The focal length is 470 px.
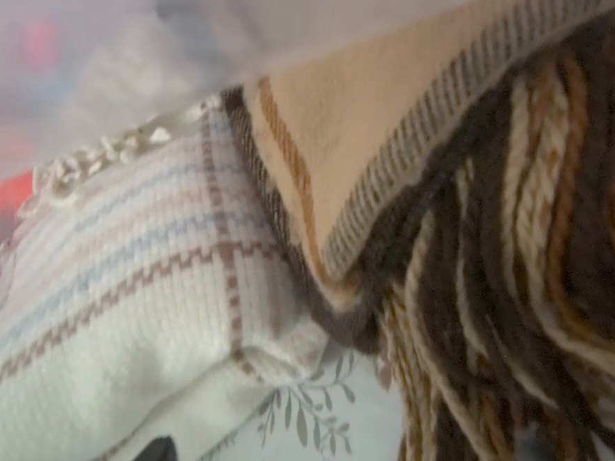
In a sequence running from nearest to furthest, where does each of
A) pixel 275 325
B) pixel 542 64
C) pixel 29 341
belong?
1. pixel 542 64
2. pixel 275 325
3. pixel 29 341

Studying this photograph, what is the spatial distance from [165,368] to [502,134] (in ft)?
0.425

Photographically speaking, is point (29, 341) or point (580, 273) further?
point (29, 341)

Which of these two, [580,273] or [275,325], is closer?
[580,273]

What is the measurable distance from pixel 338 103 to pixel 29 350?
14.1cm

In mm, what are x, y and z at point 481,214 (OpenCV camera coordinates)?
(42, -4, 110)

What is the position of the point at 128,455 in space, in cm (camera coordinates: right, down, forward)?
(-7.3, 8.6, 20.6)

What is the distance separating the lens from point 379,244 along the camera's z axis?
0.397ft

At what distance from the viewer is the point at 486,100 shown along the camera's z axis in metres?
0.102

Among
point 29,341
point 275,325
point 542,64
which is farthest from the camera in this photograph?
point 29,341

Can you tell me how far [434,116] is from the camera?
0.101m

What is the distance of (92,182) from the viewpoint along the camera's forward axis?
0.226 m

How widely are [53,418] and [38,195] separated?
125mm

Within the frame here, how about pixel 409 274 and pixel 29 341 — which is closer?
pixel 409 274

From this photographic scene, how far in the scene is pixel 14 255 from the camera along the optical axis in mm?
243

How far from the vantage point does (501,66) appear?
0.096m

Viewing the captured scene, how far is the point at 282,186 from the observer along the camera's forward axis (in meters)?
0.162

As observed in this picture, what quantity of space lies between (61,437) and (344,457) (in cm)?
10.2

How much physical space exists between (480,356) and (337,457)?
9.2cm

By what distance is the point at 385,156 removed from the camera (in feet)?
0.350

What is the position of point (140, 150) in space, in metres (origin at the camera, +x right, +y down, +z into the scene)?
(-0.076, -0.035, 0.223)

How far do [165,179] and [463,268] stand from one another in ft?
0.424

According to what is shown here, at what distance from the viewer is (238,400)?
199 millimetres
